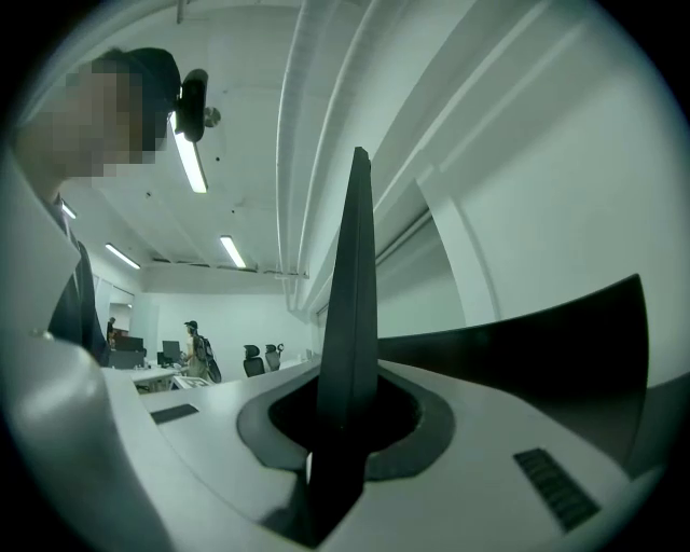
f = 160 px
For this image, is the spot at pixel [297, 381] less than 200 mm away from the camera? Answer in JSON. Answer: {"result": true}
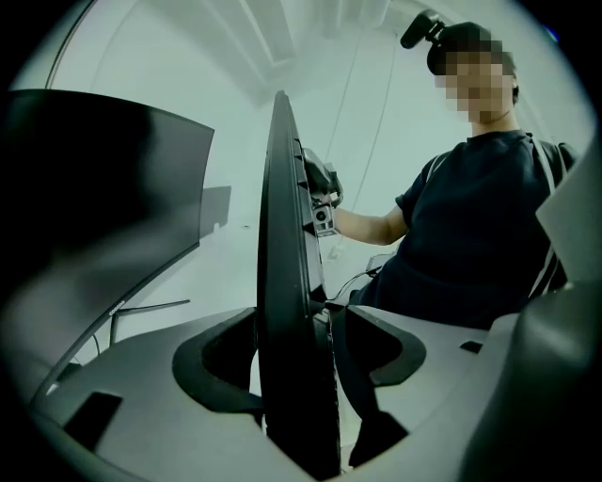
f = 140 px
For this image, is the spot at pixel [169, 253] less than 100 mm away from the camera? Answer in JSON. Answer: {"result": false}
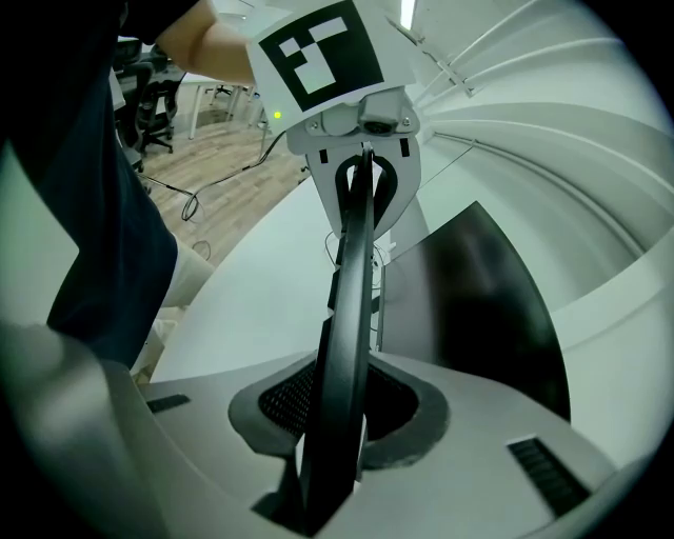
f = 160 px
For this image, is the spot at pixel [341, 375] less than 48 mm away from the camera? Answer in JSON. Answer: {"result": false}
